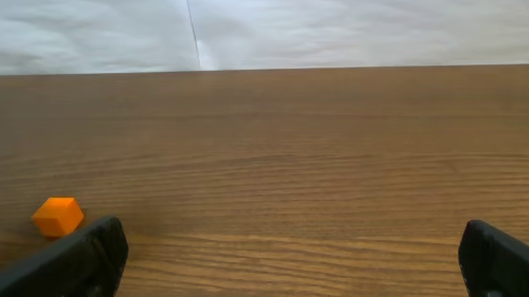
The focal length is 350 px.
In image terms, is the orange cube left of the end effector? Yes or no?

yes

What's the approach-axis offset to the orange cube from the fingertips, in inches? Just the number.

6.5

